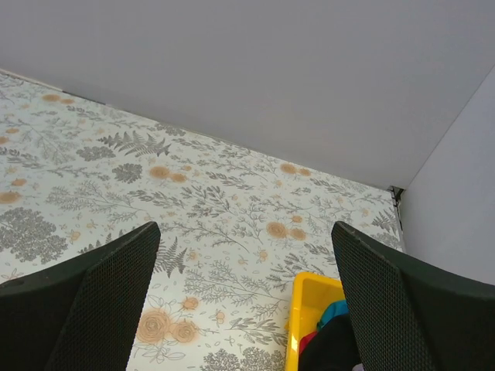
How far are the pincers' tips from the yellow tray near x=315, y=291? I need it in inches. Number only. 12.5
What lateral offset separates the cloth near x=337, y=308 from the gripper's fingertips? I need it in inches. right 4.7
How far away along the pointing direction is the cloth near x=337, y=308 from the gripper fingertips? I need it in inches. Number only. 2.1
